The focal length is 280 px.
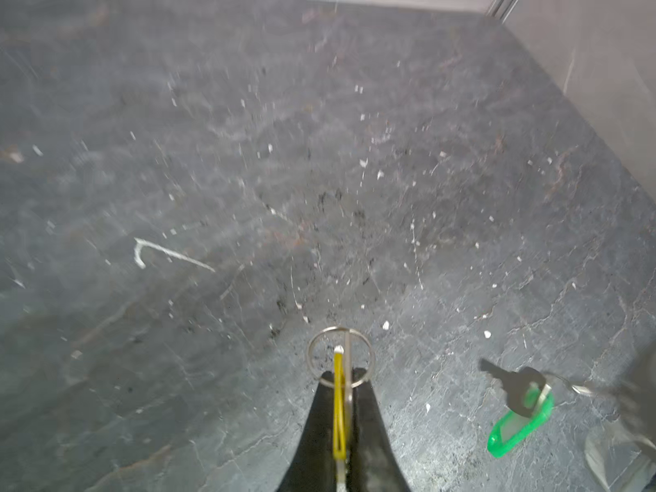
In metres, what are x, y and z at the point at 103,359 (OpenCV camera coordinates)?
(-0.160, 0.075, 0.212)

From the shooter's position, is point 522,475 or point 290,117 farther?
point 290,117

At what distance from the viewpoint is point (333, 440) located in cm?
7.3

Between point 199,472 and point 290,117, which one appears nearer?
point 199,472

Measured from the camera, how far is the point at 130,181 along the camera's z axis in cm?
26.7

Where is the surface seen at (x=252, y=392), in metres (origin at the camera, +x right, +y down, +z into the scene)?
(-0.057, 0.104, 0.221)

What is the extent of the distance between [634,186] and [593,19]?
1.082 feet

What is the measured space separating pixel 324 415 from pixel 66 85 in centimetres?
39.5

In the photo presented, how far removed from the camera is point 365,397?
8.4 cm

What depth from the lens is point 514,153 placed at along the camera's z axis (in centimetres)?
41.3

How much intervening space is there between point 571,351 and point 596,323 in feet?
0.20

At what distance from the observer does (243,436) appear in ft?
0.69

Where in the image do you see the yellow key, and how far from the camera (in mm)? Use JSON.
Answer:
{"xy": [338, 419], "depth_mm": 78}

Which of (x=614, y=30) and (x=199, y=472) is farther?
(x=614, y=30)

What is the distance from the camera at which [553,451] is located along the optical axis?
248mm

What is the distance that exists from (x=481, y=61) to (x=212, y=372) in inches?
25.53

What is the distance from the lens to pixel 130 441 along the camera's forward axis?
0.649 feet

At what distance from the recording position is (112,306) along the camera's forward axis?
0.23 meters
